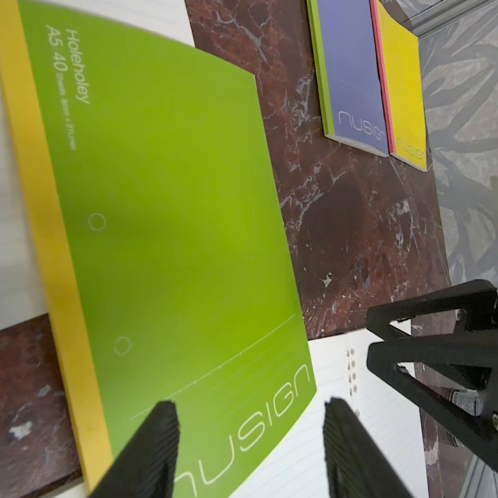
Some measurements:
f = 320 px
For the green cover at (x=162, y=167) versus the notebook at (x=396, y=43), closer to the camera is the green cover.
